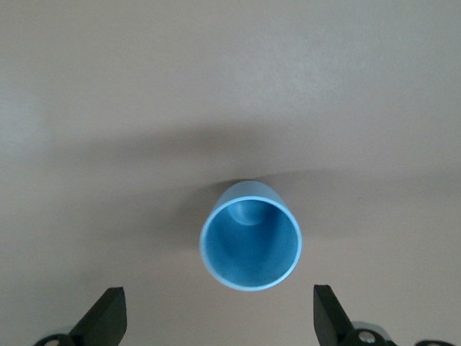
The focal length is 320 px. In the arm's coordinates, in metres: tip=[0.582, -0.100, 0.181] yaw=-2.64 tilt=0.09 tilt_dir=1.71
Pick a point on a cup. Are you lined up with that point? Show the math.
Cup: at (250, 236)
Where the gripper would land: (234, 197)
Gap right in the image ≈ 0.017 m
Gap up in the image ≈ -0.037 m
Image right, in the arm's axes = (cos(yaw), sin(yaw)) = (cos(-2.64), sin(-2.64)) = (-0.877, -0.481)
Image up, in the arm's axes = (-sin(yaw), cos(yaw)) = (0.481, -0.877)
Move = gap right · image right + gap up · image up = 0.017 · (-0.877, -0.481) + (-0.037) · (0.481, -0.877) = (-0.033, 0.024) m
Goal = tip + move = (0.582, -0.100) + (-0.033, 0.024) = (0.549, -0.076) m
Length of the move = √((-0.033)² + 0.024²) = 0.041 m
Lined up (within 0.02 m)? 0.041 ≥ 0.02, so no
